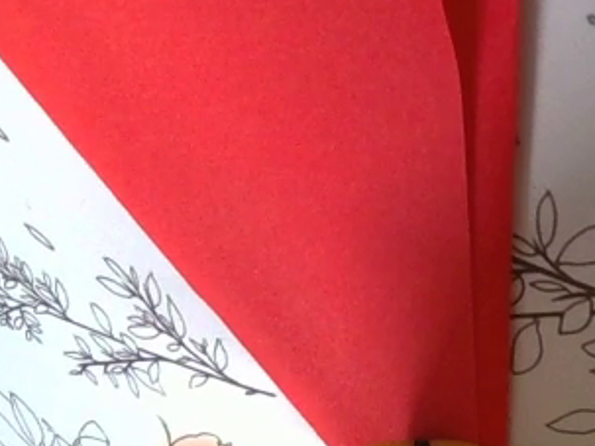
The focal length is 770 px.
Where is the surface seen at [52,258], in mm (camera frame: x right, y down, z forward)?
(-35, 5, 119)

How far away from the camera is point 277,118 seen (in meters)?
0.082

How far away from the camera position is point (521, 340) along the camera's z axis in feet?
0.259

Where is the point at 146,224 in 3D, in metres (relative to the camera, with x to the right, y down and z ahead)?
(-0.019, 0.000, 0.104)

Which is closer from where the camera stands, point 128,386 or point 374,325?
point 374,325

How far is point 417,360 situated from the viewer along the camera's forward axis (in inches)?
3.37

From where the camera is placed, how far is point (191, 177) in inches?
3.68

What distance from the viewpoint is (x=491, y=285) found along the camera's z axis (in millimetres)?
77

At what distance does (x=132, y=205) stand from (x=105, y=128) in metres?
0.011

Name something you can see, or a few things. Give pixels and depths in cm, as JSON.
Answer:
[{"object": "layered paper", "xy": [234, 71], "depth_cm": 8.3}]

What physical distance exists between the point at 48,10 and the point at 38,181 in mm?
27

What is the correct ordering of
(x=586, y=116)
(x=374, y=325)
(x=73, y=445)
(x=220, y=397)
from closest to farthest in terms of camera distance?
1. (x=586, y=116)
2. (x=374, y=325)
3. (x=220, y=397)
4. (x=73, y=445)

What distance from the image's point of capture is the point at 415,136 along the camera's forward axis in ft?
0.242

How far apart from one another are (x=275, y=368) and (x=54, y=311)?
0.042m

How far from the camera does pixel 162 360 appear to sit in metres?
0.115

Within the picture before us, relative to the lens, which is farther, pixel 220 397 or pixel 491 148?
pixel 220 397

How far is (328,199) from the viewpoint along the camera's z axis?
0.083m

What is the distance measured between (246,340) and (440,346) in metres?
0.029
